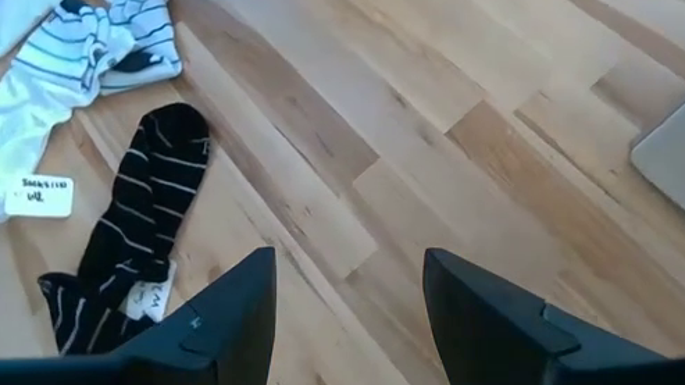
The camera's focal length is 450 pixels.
Need the closer of pixel (x=186, y=21) and pixel (x=662, y=295) to the camera. -> Going with pixel (x=662, y=295).
What distance separates pixel (x=191, y=177) from the camera? (in mm) A rough figure will do. -> The depth is 360 millimeters.
Which is nearest the camera out of pixel (x=473, y=49) and pixel (x=191, y=41)? -> Pixel (x=473, y=49), by the look of it.
How far back from the lens is pixel (x=68, y=253)? (in mm) A rough figure will do. -> It's 372 millimeters away.
how far is pixel (x=191, y=41) from pixel (x=366, y=152) in real life
(in mm) A rough figure will do. -> 199 millimeters or so.
depth from camera for pixel (x=366, y=152)
(in mm) A rough figure will do. -> About 340 millimeters.
Please determine how far apart pixel (x=68, y=253) and pixel (x=191, y=177) are. (in mm) A rough figure will do. -> That's roughly 129 millimeters.
So how far is pixel (x=473, y=49) from pixel (x=662, y=295)? (in mm) A rough figure will do. -> Around 203 millimeters, point to point.
